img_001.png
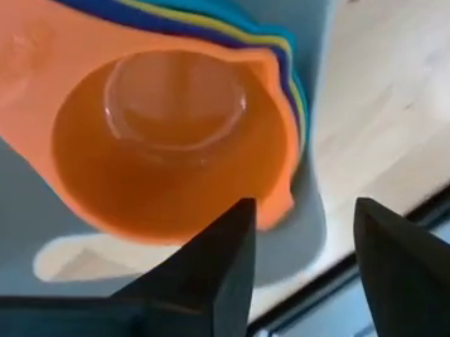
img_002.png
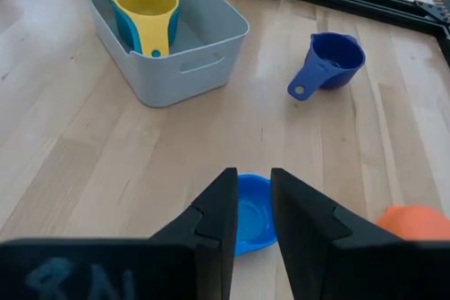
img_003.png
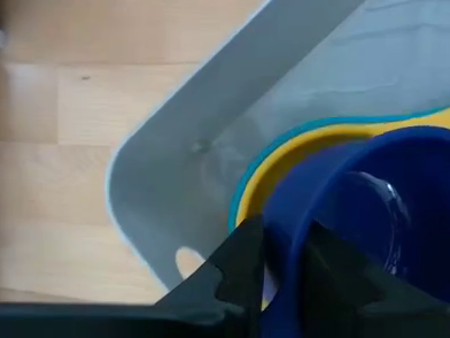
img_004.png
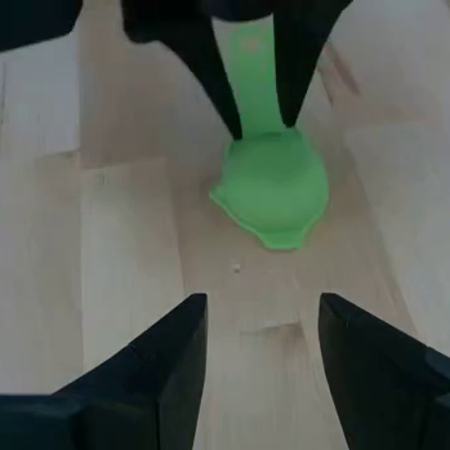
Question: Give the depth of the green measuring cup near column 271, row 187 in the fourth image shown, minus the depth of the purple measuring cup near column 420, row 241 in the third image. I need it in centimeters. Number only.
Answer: 3.9

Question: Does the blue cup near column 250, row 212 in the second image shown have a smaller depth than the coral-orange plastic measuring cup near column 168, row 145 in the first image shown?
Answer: No.

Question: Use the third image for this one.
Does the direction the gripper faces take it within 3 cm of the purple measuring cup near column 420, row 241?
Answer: No.

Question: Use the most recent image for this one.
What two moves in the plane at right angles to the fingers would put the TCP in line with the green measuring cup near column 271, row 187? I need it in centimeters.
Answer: right 1.1 / up 1.2

